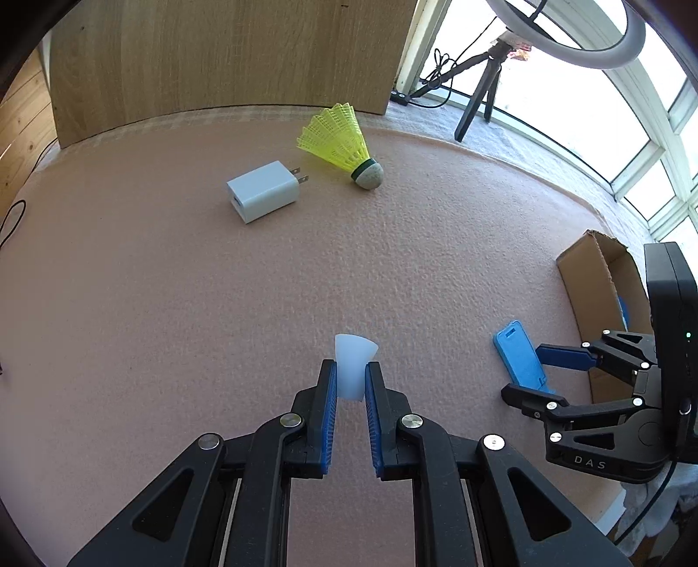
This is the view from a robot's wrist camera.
Determine the distance from the spot at pixel <465, 393> to the spot at pixel <385, 162>. Give it in centimeters.
22.7 cm
The spot at pixel <390, 184> nearer to the lens than the spot at pixel <196, 413>?
No
Judging from the image, how far is the spot at pixel <196, 413> from the spot at pixel <276, 132>? Give it in centimeters.
27.3 cm
The spot at pixel <189, 106>: less than 10 cm from camera?
No
Give the depth of the spot at pixel <385, 162> relative to the camera. Give it in centimeters.
25.2 cm
Which lies at the greater depth: the spot at pixel <533, 199> or the spot at pixel <465, 393>?
The spot at pixel <533, 199>
Give the depth of the spot at pixel <276, 132> relative to the camera. Give it in centimeters.
24.4 cm
